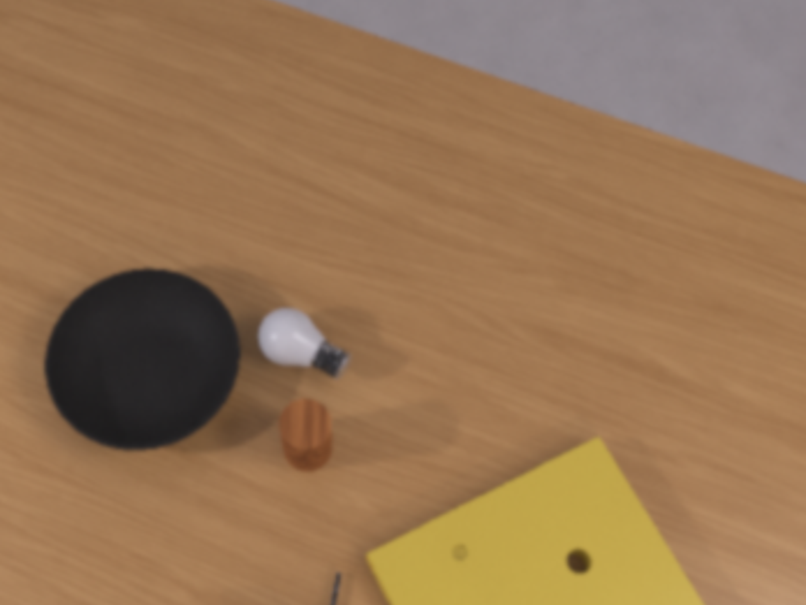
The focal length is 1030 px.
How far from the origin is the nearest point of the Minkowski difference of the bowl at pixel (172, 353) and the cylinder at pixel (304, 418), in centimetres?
about 4.9 cm

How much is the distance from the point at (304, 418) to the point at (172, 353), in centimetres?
about 15.2 cm

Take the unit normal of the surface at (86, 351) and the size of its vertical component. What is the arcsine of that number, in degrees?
about 55°

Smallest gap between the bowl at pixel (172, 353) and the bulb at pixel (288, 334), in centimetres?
about 1.8 cm

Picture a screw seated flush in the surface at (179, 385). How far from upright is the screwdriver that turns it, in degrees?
about 1°

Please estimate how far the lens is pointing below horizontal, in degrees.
about 65°

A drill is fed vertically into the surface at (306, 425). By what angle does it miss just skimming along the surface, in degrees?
about 90°

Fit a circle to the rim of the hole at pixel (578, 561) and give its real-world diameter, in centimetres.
about 2.0 cm

